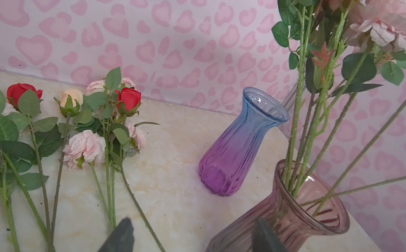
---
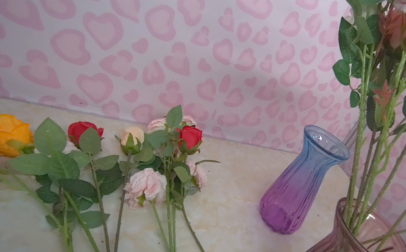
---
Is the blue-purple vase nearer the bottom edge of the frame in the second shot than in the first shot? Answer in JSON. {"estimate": "yes"}
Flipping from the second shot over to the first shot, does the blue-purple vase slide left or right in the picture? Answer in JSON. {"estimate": "left"}
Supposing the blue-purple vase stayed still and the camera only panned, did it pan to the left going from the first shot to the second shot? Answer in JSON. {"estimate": "yes"}
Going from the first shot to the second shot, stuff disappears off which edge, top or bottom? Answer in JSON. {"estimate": "bottom"}
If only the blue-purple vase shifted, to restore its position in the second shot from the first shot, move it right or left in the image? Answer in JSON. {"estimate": "right"}
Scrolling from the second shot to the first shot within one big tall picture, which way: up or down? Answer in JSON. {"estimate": "down"}
